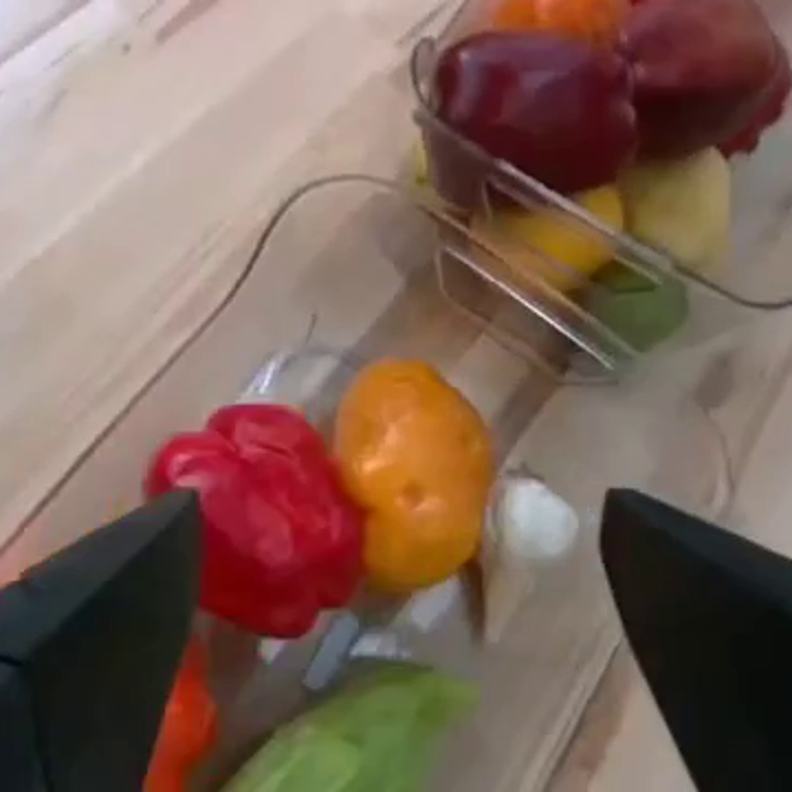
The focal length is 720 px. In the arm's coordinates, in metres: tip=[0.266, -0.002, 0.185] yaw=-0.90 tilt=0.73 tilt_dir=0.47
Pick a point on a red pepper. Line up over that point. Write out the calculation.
Red pepper: pixel (276, 518)
Where the gripper would land: (310, 602)
Offset right in the image ~ -0.013 m
Offset up in the image ~ 0.026 m
Image right, in the arm's axes = (cos(yaw), sin(yaw)) = (cos(-0.90), sin(-0.90)) = (0.622, -0.783)
Image up, in the arm's axes = (-sin(yaw), cos(yaw)) = (0.783, 0.622)
Move = offset right * image right + offset up * image up = -0.013 * (0.622, -0.783) + 0.026 * (0.783, 0.622) = (0.012, 0.026) m
New position = tip + move = (0.266, -0.002) + (0.012, 0.026) = (0.278, 0.024) m
Distance to move = sqrt(0.012**2 + 0.026**2) = 0.029 m
Lined up before the move (within 0.02 m)? 0.029 >= 0.02, so no
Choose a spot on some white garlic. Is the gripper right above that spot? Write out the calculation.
White garlic: pixel (531, 524)
Where the gripper would land: (310, 602)
Offset right in the image ~ 0.088 m
Offset up in the image ~ 0.032 m
Image right, in the arm's axes = (cos(yaw), sin(yaw)) = (cos(-0.90), sin(-0.90)) = (0.622, -0.783)
Image up, in the arm's axes = (-sin(yaw), cos(yaw)) = (0.783, 0.622)
Move = offset right * image right + offset up * image up = 0.088 * (0.622, -0.783) + 0.032 * (0.783, 0.622) = (0.080, -0.049) m
New position = tip + move = (0.266, -0.002) + (0.080, -0.049) = (0.346, -0.051) m
Distance to move = sqrt(0.080**2 + (-0.049)**2) = 0.094 m
Lined up (within 0.02 m)? 0.094 >= 0.02, so no
